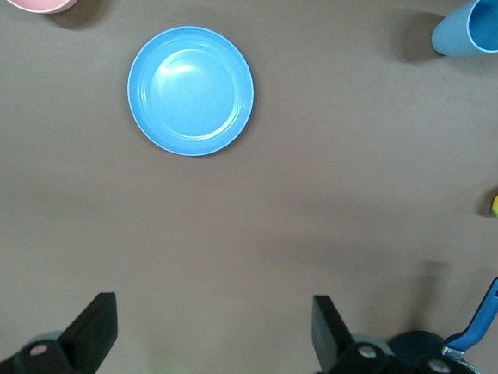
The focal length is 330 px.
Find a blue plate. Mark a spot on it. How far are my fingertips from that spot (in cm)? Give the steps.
Where the fingertips would meet: pixel (217, 302), depth: about 16.4 cm
Blue plate: pixel (190, 90), depth: about 54.1 cm
Forward = object depth - fingertip depth = 54.1 - 16.4 = 37.7 cm
Right of the fingertips: about -6.9 cm
Down from the fingertips: about -20.7 cm
Distance = sqrt(forward^2 + right^2 + down^2) = sqrt(37.7^2 + (-6.9)^2 + (-20.7)^2) = 43.6 cm
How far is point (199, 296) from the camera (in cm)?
62.9
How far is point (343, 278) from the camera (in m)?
0.623
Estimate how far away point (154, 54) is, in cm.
52.2
